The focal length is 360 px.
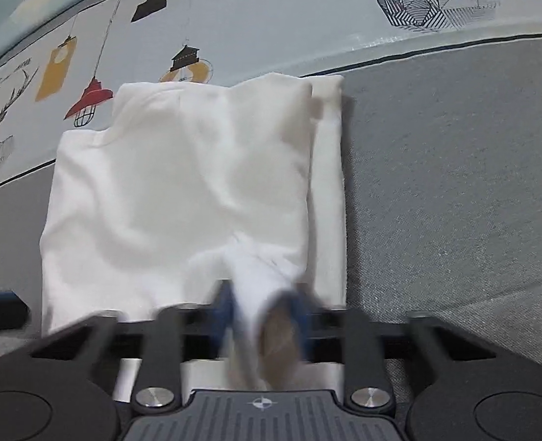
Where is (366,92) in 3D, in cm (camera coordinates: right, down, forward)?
(7.5, -9.9, 26.8)

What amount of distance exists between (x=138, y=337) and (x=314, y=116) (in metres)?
0.178

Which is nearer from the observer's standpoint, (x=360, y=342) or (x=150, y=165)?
(x=360, y=342)

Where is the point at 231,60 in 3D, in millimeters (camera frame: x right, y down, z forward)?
(-38, -153, 327)

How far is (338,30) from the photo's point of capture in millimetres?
300

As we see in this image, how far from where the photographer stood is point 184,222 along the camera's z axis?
0.209 m

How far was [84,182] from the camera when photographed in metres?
0.245

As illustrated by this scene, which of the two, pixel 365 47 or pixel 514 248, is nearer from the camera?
pixel 514 248

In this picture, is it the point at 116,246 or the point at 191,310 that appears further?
the point at 116,246

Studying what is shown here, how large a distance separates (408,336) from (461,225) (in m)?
0.159

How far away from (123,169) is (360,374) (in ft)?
0.708

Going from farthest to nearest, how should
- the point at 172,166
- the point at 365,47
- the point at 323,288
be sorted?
the point at 365,47 → the point at 172,166 → the point at 323,288

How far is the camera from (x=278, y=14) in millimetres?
331

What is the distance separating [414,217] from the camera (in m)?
0.225

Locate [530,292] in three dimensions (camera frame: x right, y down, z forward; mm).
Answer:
(160, 46, 183)

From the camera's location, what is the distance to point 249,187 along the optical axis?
199mm

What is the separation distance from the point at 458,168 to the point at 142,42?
1.226ft

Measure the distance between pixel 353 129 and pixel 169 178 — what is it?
0.447 feet

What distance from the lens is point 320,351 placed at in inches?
3.52

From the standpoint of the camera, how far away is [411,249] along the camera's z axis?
21.9cm

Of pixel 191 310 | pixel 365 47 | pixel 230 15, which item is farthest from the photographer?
pixel 230 15

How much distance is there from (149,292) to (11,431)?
168mm

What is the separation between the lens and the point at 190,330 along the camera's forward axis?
89 millimetres
